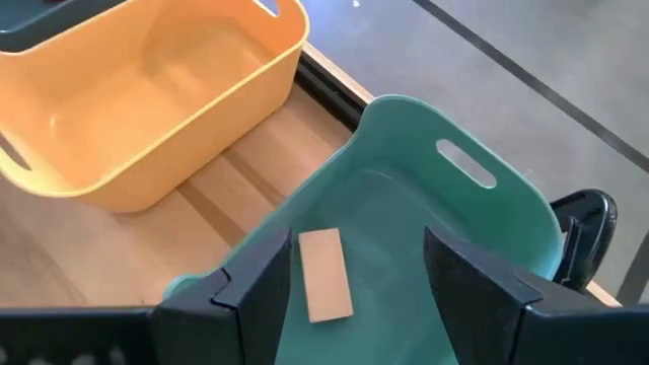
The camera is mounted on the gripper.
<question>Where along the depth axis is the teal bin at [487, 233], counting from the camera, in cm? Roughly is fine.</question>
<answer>Its depth is about 24 centimetres.</answer>
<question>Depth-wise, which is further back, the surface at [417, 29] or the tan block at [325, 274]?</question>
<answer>The surface at [417, 29] is the farther one.</answer>
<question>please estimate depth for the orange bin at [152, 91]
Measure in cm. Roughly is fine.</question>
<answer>About 28 centimetres.</answer>
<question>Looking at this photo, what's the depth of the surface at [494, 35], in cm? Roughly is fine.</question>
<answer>152 centimetres or so.</answer>
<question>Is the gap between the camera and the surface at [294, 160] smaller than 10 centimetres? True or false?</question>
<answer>false</answer>
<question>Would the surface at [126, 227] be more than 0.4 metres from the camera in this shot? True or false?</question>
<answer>false</answer>
